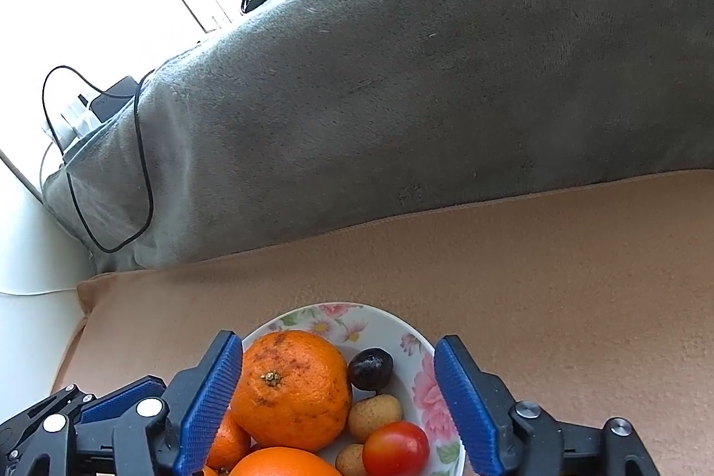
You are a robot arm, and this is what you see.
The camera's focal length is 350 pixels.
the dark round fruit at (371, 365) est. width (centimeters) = 2.3
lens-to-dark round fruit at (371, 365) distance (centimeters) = 17.5
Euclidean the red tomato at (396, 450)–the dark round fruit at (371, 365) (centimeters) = 5.0
